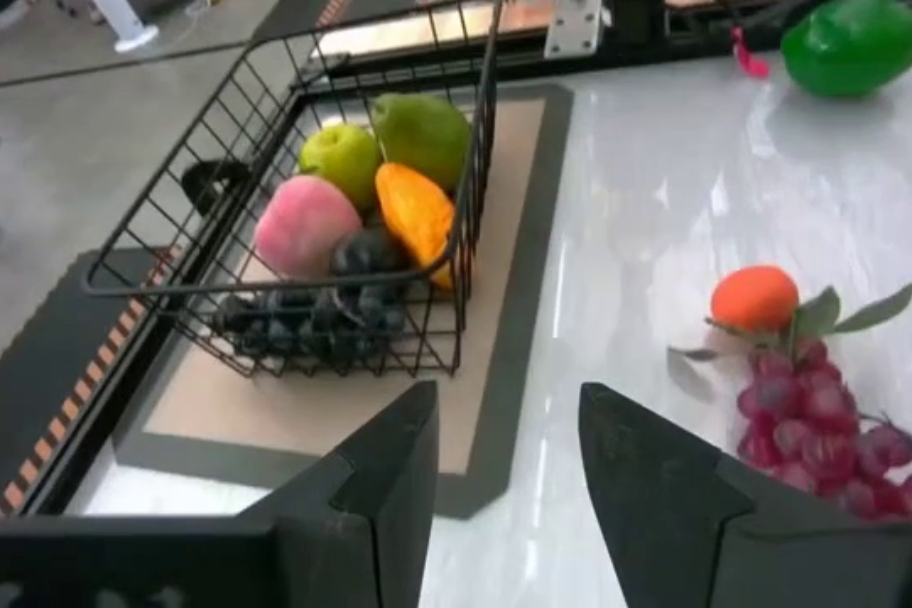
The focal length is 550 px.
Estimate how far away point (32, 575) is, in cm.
3.6
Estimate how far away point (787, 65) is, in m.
0.42
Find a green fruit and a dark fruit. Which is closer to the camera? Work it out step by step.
Green fruit: at (419, 127), depth ≈ 40.8 cm
Dark fruit: at (830, 455), depth ≈ 22.5 cm
Comparison: 22.5 < 40.8
Closer to the camera: dark fruit
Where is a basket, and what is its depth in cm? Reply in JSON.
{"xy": [277, 323], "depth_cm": 34.0}
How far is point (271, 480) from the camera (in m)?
0.34
